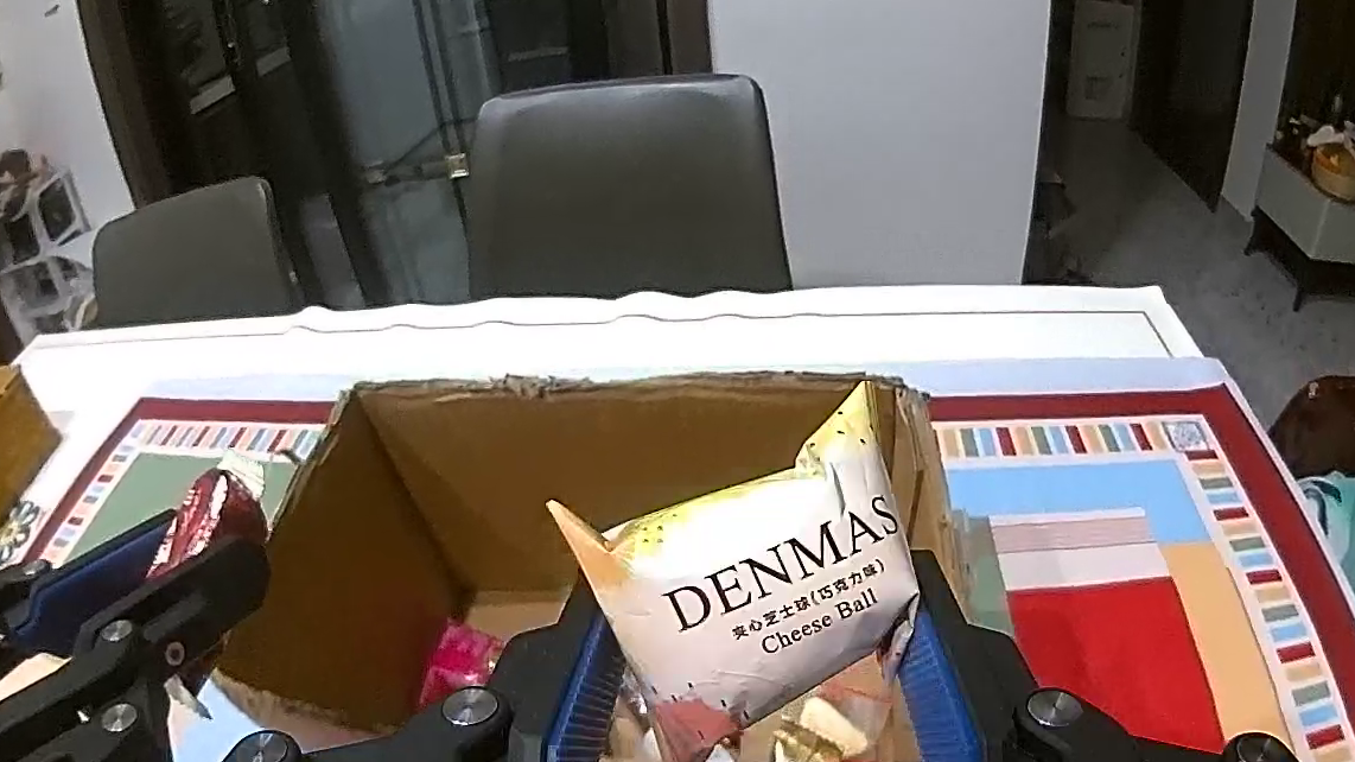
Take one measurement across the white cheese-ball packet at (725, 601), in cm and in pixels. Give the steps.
Physical span ≈ 4.2 cm
Opposite edges: (619, 642), (903, 533)
Span in pixels = √((903 − 619)² + (642 − 533)²) = 304 px
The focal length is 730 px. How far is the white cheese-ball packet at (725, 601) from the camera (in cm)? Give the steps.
Distance from the camera = focal length × physical span ÷ span in pixels = 730 × 4.2 ÷ 304 = 10.1 cm
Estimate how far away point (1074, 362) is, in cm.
50.8
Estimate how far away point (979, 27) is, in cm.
111.7
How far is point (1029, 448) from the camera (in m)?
0.443
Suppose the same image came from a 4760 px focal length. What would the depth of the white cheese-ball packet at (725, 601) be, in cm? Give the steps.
Distance from the camera = focal length × physical span ÷ span in pixels = 4760 × 4.2 ÷ 304 = 65.8 cm
